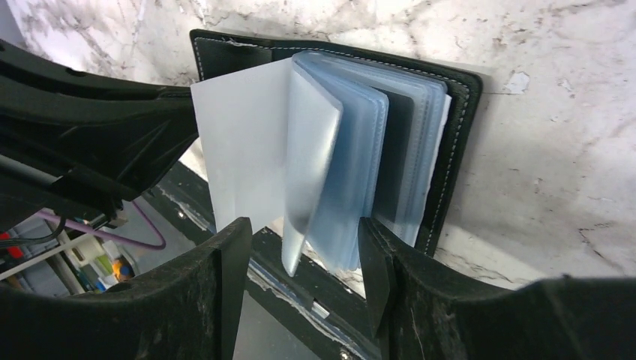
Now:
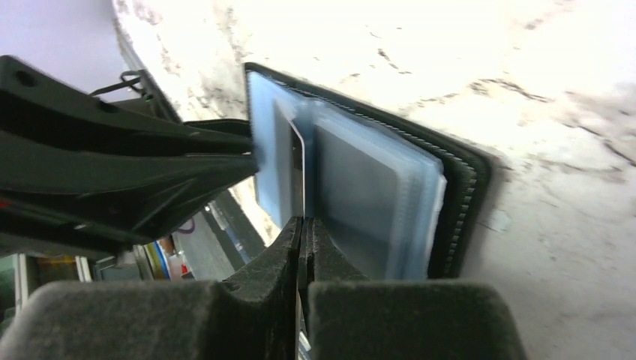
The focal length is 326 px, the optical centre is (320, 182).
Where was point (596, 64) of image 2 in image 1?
out of view
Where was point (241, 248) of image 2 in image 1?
hidden
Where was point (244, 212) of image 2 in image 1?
hidden
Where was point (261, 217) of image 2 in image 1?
hidden
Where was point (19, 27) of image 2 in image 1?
out of view
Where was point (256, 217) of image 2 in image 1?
hidden
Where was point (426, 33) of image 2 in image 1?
out of view
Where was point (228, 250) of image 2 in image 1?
hidden
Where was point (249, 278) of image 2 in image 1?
on the gripper
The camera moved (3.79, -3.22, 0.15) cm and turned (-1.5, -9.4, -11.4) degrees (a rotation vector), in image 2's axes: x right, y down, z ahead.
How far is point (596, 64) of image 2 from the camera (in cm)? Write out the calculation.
In image 1: out of view, so can't triangulate
Depth by eye ≈ 6.7 cm
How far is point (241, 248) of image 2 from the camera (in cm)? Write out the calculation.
In image 1: hidden, so can't triangulate
Depth by eye ≈ 34.6 cm
